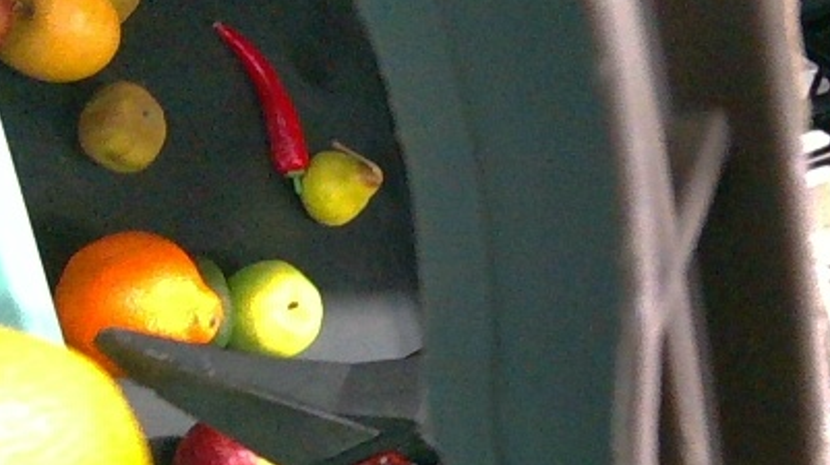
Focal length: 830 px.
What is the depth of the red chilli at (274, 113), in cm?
73.6
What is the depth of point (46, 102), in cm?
53.2
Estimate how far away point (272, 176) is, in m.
0.74
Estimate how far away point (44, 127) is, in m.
0.53
